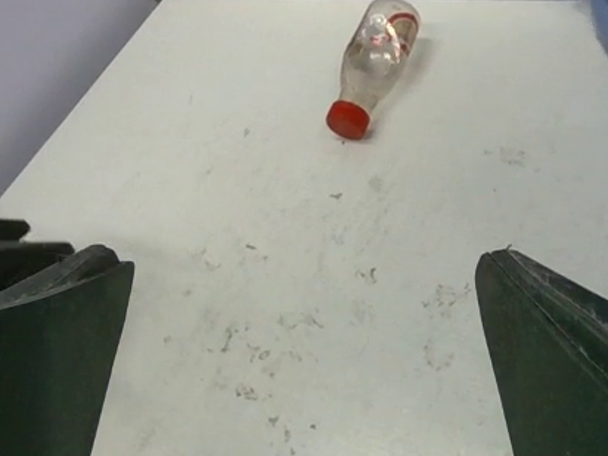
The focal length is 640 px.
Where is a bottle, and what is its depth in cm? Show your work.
Position in the image: (381, 43)
Edge pixels: (344, 56), (396, 79)
Span in pixels = √((396 - 344)² + (79 - 56)²) = 57 px
True span ≈ 5.7 cm
Depth = focal length × true span / span in pixels = 640 × 5.7 / 57 = 64.0 cm
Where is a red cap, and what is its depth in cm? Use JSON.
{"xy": [347, 115], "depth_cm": 61.1}
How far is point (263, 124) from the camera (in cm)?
69.8
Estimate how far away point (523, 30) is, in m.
0.638
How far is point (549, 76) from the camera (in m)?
0.589
